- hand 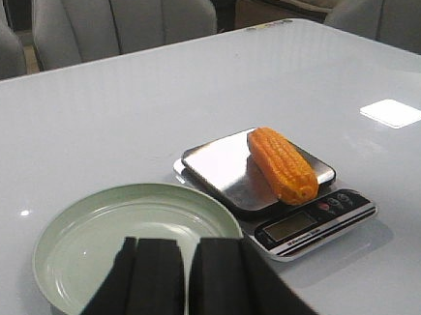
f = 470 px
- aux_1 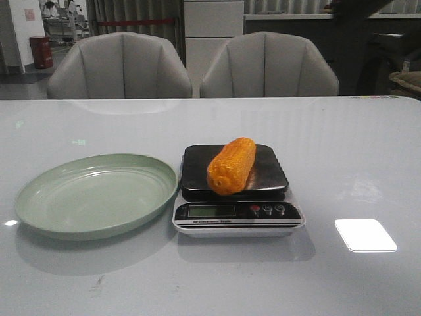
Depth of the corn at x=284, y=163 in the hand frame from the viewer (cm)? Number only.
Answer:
48.3
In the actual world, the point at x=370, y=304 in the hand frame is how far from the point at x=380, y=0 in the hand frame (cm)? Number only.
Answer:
91.0
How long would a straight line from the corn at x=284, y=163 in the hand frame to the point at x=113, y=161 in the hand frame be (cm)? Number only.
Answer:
24.9
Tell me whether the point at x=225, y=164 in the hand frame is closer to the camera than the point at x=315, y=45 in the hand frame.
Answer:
yes
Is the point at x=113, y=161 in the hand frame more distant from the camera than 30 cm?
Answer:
yes
